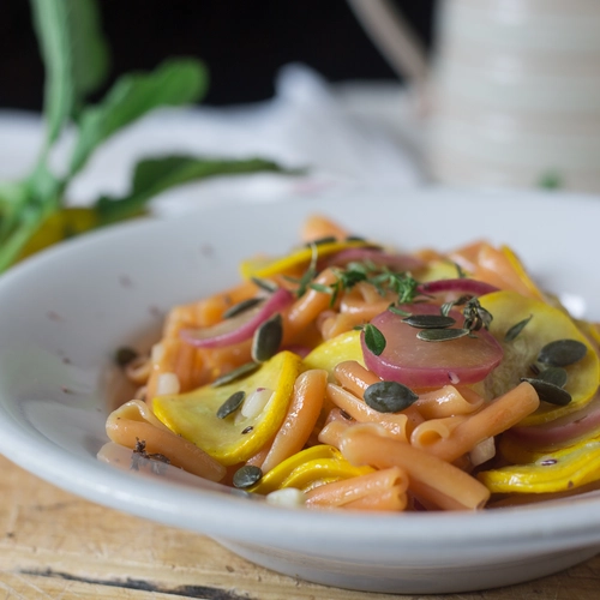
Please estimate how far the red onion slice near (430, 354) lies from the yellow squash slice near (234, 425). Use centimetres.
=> Best guess: 6.0 centimetres.
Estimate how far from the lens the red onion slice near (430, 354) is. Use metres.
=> It's roughly 0.346 metres from the lens.
